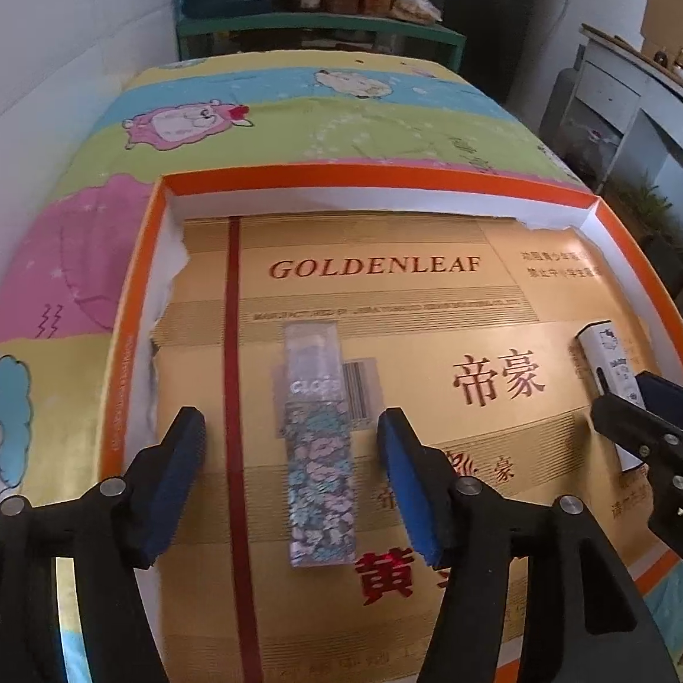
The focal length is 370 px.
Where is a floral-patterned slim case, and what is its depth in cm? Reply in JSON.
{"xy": [322, 483], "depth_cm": 9.8}
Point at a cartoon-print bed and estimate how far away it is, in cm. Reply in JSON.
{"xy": [301, 116], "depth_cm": 28.5}
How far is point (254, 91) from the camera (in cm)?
32.6
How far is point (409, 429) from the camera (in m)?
0.104
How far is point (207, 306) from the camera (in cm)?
15.6
